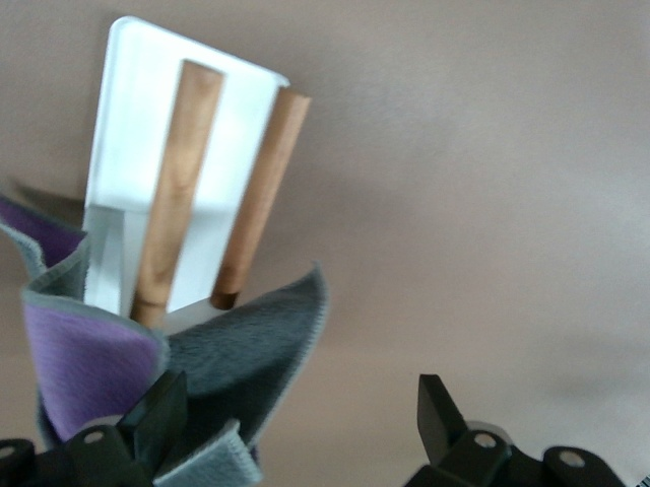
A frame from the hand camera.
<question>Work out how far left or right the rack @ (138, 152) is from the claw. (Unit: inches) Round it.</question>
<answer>Just about 4 inches left.</answer>
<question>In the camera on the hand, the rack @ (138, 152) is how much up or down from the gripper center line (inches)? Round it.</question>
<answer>That's 5 inches up, gripper frame.</answer>
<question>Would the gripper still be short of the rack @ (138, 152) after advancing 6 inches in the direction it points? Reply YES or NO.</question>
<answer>NO</answer>
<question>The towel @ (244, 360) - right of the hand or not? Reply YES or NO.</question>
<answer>NO</answer>
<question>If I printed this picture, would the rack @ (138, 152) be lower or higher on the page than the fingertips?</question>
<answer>In the picture, the rack @ (138, 152) appears higher than the fingertips.</answer>
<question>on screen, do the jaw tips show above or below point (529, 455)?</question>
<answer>The jaw tips appear above point (529, 455) in the picture.</answer>
